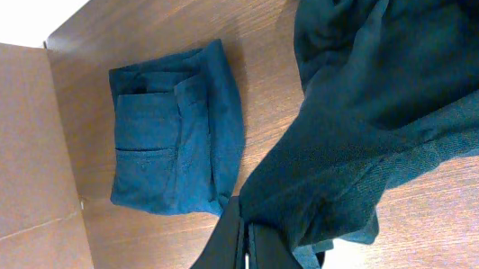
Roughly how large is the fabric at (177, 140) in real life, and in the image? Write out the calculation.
Actual size ~ 26.3 cm
Opposite edges: (176, 54), (178, 213)
Apparent size = sqrt((178 - 176)**2 + (213 - 54)**2) = 159 px
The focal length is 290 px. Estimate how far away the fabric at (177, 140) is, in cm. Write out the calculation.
Distance from the camera = focal length * actual size / apparent size = 290 * 26.3 / 159 = 48.0 cm
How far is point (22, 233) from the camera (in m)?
0.562
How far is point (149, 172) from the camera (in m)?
0.502
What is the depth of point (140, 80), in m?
0.507
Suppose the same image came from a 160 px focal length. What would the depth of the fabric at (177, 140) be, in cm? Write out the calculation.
Distance from the camera = focal length * actual size / apparent size = 160 * 26.3 / 159 = 26.5 cm
